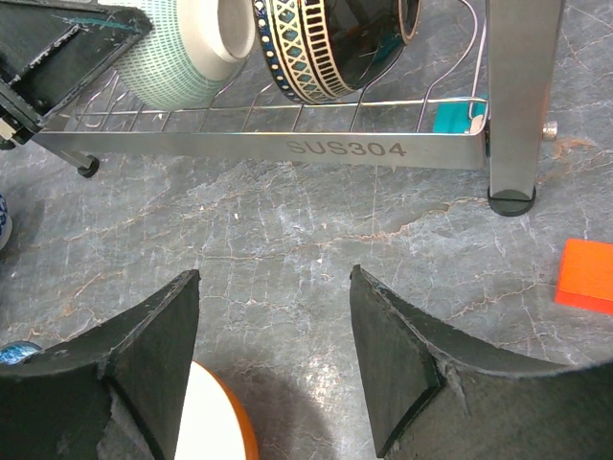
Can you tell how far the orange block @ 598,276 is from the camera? 18.4 centimeters from the camera.
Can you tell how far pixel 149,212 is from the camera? 35.0 centimeters from the camera.
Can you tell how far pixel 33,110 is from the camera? 20.5 centimeters from the camera.
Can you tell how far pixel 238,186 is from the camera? 31.8 centimeters from the camera.
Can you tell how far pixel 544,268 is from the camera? 21.6 centimeters from the camera.
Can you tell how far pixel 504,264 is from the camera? 22.4 centimeters from the camera.
